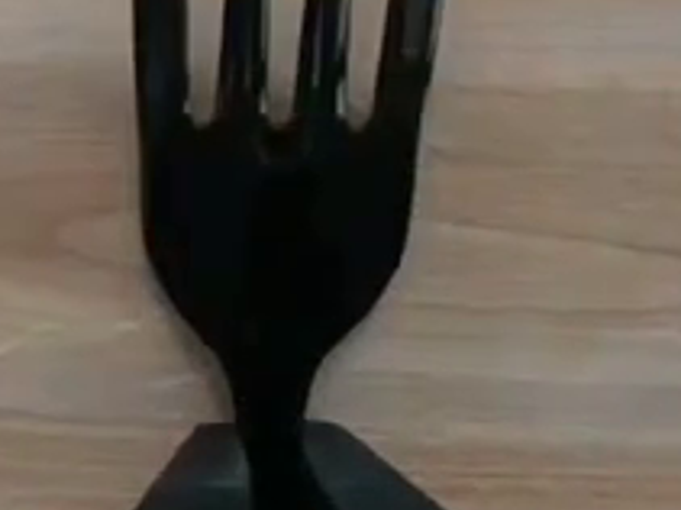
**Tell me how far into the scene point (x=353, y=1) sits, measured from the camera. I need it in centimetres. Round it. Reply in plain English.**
Relative to the camera, point (x=353, y=1) sits at a depth of 9 centimetres.

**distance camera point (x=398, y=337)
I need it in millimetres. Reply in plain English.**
Point (x=398, y=337) lies at roughly 94 millimetres from the camera.

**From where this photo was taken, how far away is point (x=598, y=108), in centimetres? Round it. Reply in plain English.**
The distance between the lens and point (x=598, y=108) is 9 centimetres.

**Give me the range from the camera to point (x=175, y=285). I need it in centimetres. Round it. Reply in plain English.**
The depth of point (x=175, y=285) is 9 centimetres.

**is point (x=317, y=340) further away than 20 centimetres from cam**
no

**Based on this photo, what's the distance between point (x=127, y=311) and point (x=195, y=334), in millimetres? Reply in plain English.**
Between point (x=127, y=311) and point (x=195, y=334), the distance is 6 millimetres.

